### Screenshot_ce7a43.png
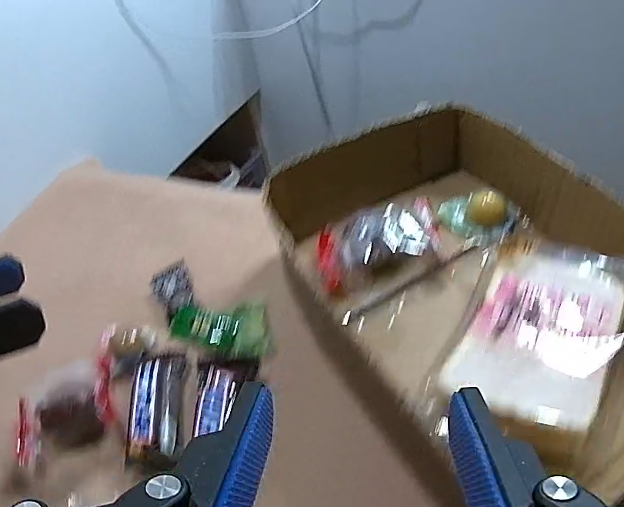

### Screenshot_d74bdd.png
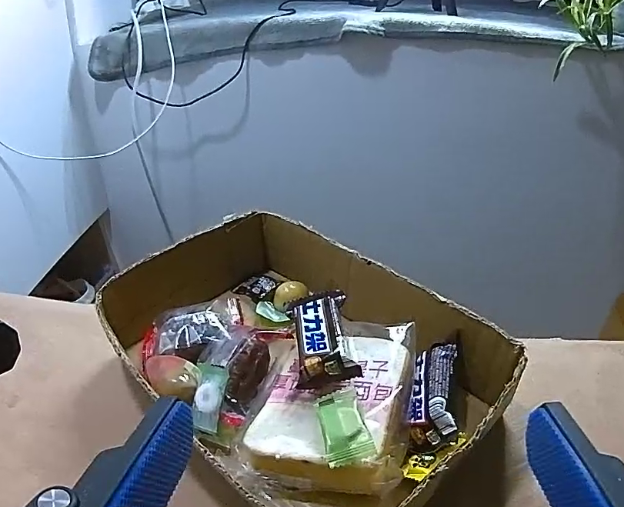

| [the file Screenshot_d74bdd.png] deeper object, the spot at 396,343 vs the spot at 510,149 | the spot at 510,149 |
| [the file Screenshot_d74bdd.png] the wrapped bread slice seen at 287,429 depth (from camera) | 25.3 cm |
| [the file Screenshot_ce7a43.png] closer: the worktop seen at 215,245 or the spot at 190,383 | the spot at 190,383 |
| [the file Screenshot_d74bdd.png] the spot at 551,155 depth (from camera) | 63.5 cm |
